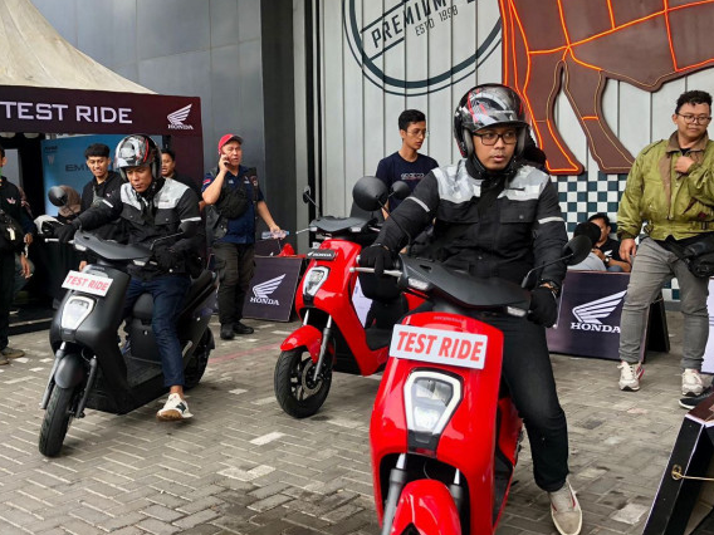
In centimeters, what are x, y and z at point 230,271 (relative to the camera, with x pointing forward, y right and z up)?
(803, -126, -4)

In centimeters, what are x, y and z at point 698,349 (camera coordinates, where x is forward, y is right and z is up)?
(572, 233, -56)

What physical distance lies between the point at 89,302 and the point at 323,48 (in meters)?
7.01

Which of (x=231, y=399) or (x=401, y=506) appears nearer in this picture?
(x=401, y=506)

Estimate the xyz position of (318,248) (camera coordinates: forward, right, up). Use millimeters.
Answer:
(5520, -264, 133)

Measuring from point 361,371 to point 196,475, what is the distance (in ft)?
4.81

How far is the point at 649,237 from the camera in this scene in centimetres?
573

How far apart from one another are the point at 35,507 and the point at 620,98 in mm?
6790

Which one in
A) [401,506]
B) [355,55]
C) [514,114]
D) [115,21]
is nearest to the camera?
[401,506]

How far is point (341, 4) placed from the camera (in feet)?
34.6

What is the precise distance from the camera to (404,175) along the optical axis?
263 inches

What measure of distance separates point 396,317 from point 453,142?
450cm

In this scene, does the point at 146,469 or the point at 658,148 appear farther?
the point at 658,148

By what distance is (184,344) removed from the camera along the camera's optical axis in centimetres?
556

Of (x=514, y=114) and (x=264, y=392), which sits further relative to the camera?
(x=264, y=392)

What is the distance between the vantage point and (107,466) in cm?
437

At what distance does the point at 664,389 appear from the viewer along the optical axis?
584 centimetres

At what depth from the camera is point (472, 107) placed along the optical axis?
124 inches

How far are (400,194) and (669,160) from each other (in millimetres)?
2032

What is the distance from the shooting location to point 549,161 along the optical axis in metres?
8.74

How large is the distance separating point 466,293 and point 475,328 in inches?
4.8

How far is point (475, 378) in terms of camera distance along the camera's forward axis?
275cm

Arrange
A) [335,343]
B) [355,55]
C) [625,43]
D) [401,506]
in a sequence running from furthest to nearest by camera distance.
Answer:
[355,55]
[625,43]
[335,343]
[401,506]
